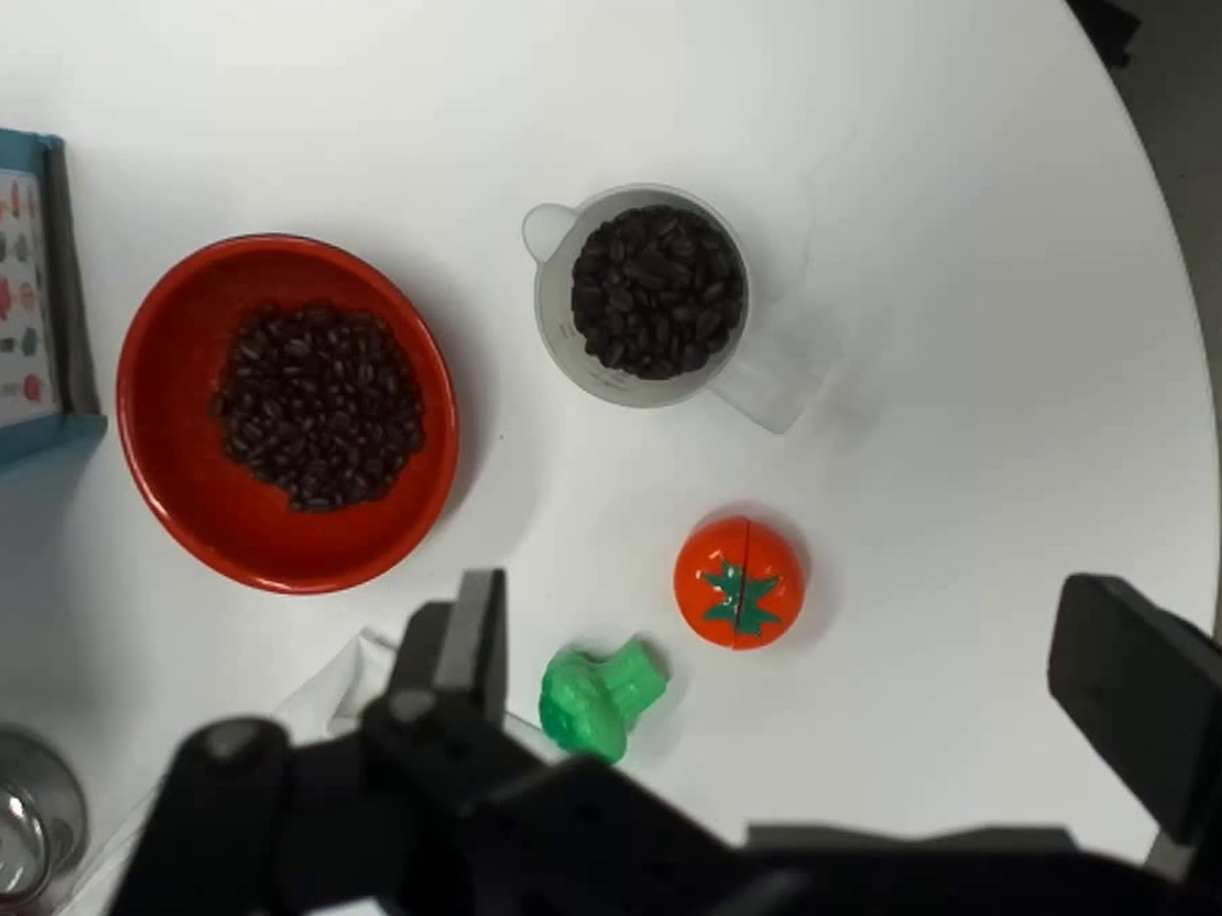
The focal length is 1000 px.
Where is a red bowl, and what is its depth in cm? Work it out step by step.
Location: (171, 408)
Edge pixels: (288, 236), (288, 593)
Size in the image = 593 - 236 = 357 px
True size ≈ 16.1 cm
Depth = focal length × true size / size in the image = 1000 × 16.1 / 357 = 45.1 cm
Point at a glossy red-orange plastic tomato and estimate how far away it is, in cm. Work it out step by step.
Location: (712, 574)
Edge pixels: (674, 566), (803, 598)
Size in the image = √((803 - 674)² + (598 - 566)²) = 133 px
True size ≈ 5.8 cm
Depth = focal length × true size / size in the image = 1000 × 5.8 / 133 = 43.6 cm
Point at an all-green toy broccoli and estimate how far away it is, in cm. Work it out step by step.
Location: (585, 703)
Edge pixels: (551, 659), (640, 717)
Size in the image = √((640 - 551)² + (717 - 659)²) = 106 px
True size ≈ 5.1 cm
Depth = focal length × true size / size in the image = 1000 × 5.1 / 106 = 48.1 cm
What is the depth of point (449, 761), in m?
0.11
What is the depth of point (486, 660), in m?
0.13
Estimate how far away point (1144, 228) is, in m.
0.42
